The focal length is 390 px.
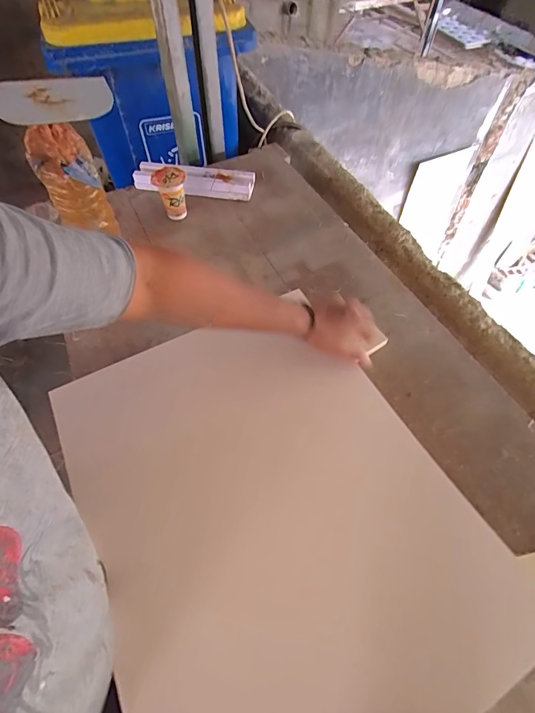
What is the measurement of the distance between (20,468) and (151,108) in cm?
123.3

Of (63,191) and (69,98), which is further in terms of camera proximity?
(63,191)

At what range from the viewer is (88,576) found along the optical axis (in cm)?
35.4

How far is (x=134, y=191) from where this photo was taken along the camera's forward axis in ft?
2.894

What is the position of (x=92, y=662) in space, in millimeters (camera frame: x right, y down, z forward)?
(-132, 228, 326)

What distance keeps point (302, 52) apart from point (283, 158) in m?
1.757

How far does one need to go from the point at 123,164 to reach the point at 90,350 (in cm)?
94.1

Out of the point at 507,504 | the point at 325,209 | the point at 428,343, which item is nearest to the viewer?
the point at 507,504

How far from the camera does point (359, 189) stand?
47.47 inches

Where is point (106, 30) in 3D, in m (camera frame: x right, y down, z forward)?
(-0.415, -0.848, 0.931)

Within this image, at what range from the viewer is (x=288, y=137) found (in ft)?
4.510

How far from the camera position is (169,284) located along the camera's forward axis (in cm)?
41.6

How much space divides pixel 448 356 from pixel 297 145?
41.78 inches

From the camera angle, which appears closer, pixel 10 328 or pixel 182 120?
pixel 10 328

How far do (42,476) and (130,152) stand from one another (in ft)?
4.169

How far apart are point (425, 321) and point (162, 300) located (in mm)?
470

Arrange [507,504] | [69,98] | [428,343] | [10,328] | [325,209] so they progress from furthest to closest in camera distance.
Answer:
[325,209] → [428,343] → [507,504] → [69,98] → [10,328]

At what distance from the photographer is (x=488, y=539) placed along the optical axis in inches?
19.02

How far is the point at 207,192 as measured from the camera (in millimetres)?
866

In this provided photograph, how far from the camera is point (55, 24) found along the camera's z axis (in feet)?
3.054

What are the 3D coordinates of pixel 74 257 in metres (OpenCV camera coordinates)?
(-0.160, -0.085, 0.320)

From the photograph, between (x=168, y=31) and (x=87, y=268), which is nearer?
(x=87, y=268)

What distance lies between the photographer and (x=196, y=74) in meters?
0.845
